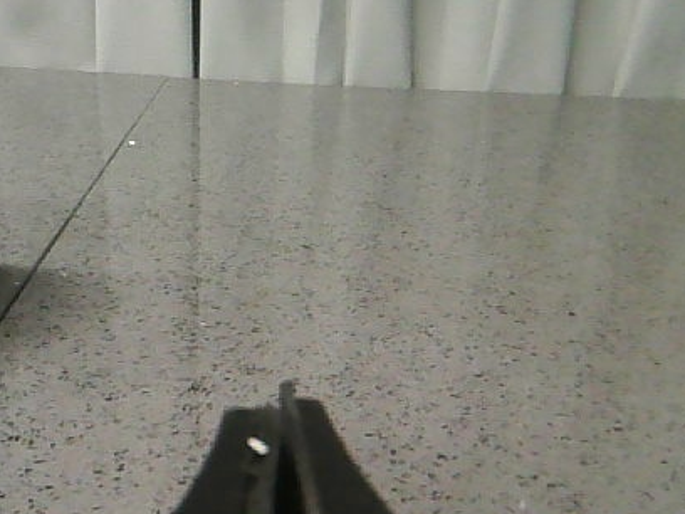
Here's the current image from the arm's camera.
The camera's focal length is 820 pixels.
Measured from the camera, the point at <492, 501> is 25.0 cm away.
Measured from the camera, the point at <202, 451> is 25.8 cm away.
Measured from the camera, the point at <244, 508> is 8.5 cm away.
